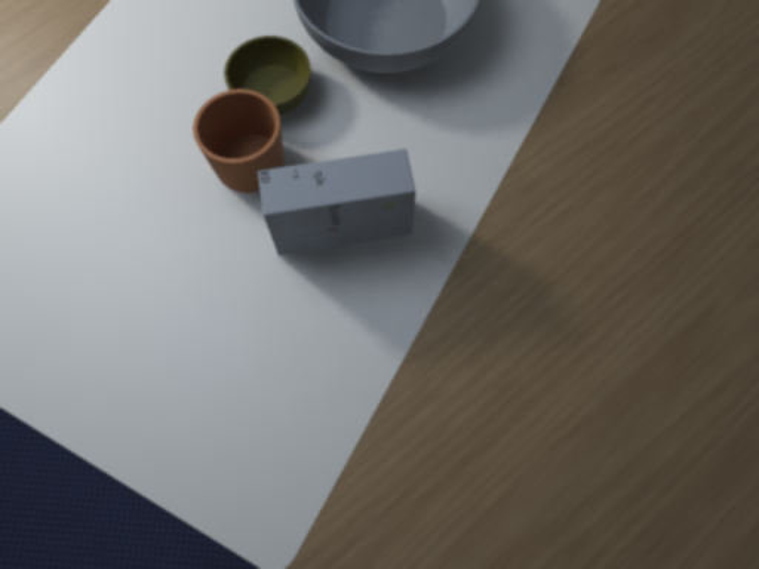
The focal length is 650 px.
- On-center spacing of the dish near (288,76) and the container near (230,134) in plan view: 2.7in
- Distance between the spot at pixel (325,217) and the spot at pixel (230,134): 5.0in
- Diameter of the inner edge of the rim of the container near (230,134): 2.2in
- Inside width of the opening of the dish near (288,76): 2.4in
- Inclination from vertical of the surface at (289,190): 90°
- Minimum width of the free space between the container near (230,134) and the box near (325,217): 0.8in
